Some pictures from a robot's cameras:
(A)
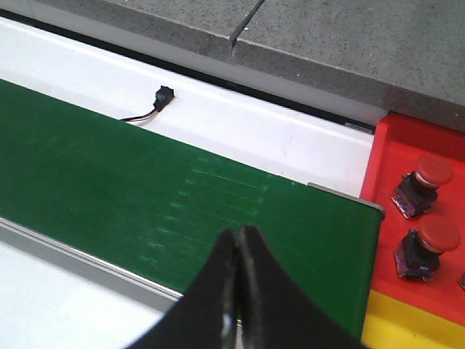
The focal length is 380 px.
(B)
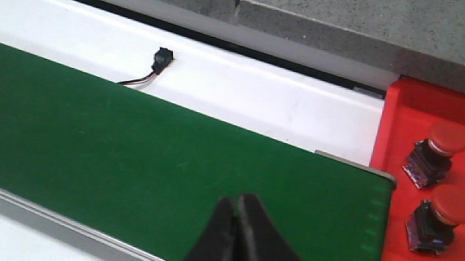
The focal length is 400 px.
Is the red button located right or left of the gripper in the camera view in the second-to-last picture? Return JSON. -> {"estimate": "right"}
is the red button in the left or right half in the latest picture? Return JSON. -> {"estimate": "right"}
